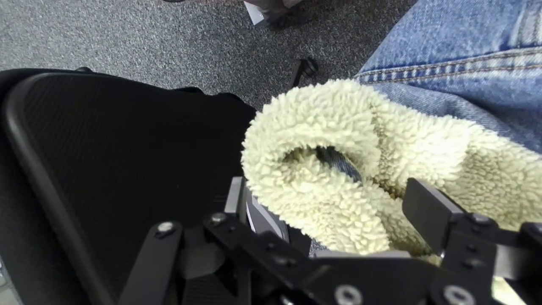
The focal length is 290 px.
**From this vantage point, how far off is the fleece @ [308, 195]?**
Roughly 15.8 centimeters from the viewpoint.

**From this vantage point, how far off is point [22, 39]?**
Roughly 159.6 centimeters from the viewpoint.

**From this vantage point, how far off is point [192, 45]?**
Roughly 118.9 centimeters from the viewpoint.

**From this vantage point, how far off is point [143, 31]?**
Roughly 126.7 centimeters from the viewpoint.

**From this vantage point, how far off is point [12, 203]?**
Roughly 15.3 centimeters from the viewpoint.

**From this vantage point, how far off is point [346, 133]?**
Roughly 15.2 centimeters from the viewpoint.

